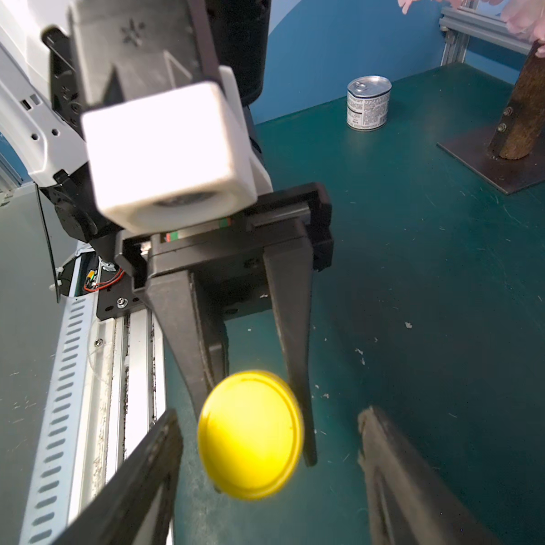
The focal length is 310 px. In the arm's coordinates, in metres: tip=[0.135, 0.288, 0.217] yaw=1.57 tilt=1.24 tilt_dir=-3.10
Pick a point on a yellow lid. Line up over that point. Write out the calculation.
Yellow lid: at (250, 424)
Spot straight below the gripper: (266, 430)
Error right in the image ≈ -0.005 m
Error up in the image ≈ 0.001 m
Image right, in the arm's axes = (cos(yaw), sin(yaw)) = (cos(1.57), sin(1.57)) = (0.001, 1.000)
Image up, in the arm's axes = (-sin(yaw), cos(yaw)) = (-1.000, 0.001)
Move = error right × image right + error up × image up = -0.005 × (0.001, 1.000) + 0.001 × (-1.000, 0.001) = (-0.001, -0.005) m
Goal = tip + move = (0.135, 0.288) + (-0.001, -0.005) = (0.134, 0.283) m
Distance to move = √((-0.001)² + (-0.005)²) = 0.005 m
Lined up to begin with (within 0.02 m)? 0.005 < 0.02, so yes
